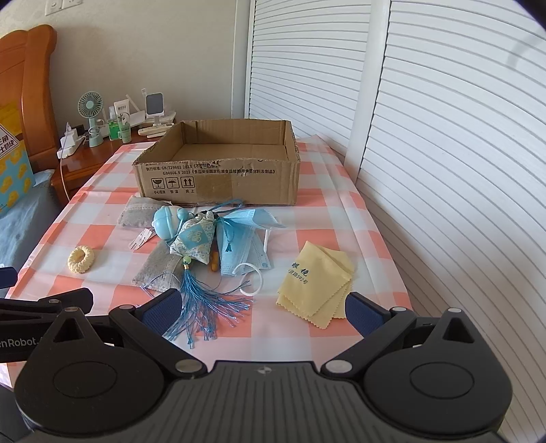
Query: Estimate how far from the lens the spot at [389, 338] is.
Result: 3 in
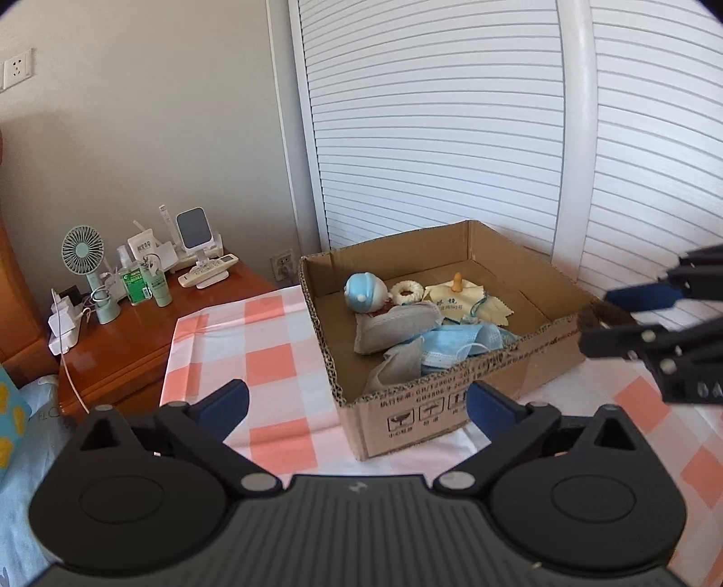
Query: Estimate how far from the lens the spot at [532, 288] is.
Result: 14 in
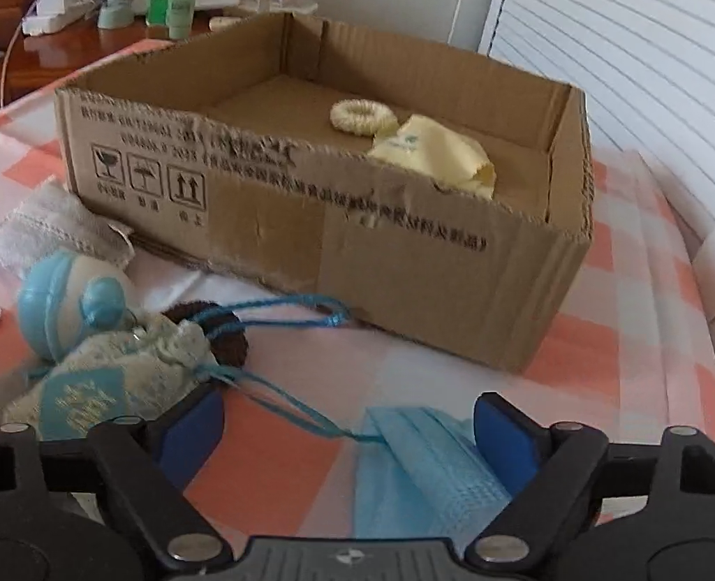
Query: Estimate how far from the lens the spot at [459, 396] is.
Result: 8 in
